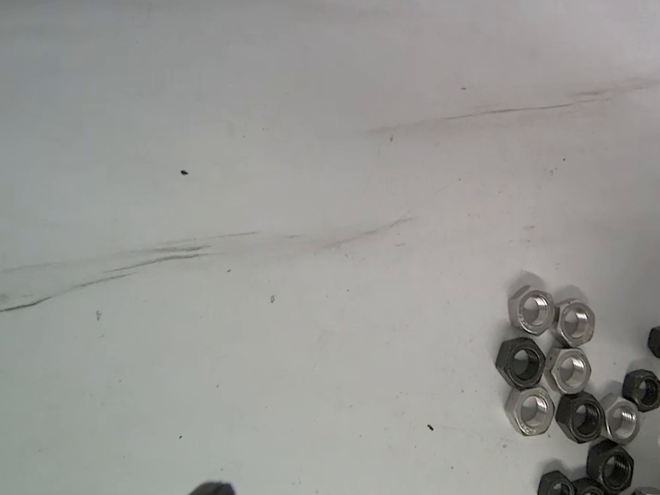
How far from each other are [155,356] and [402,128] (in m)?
0.157

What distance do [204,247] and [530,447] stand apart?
199 millimetres

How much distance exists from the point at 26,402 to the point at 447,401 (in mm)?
186

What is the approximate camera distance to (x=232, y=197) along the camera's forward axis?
251mm

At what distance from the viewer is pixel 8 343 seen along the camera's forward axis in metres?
0.240

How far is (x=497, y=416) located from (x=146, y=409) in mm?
171

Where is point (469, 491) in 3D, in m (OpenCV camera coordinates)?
(0.075, 0.122, 0.253)

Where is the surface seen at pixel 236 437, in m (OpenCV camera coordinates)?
(-0.040, 0.082, 0.245)

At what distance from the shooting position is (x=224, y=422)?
0.802 feet

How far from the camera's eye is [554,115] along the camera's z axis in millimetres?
270

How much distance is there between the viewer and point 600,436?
0.262m

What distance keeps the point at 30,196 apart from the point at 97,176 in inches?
1.02

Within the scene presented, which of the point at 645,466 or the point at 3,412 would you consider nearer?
the point at 3,412

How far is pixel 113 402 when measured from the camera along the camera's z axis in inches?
9.51

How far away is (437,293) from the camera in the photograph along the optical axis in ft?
0.843

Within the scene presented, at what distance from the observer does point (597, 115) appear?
0.272 m

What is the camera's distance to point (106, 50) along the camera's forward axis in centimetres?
25.0

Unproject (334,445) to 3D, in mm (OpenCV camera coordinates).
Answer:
(5, 91, 248)

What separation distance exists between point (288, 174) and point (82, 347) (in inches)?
4.43
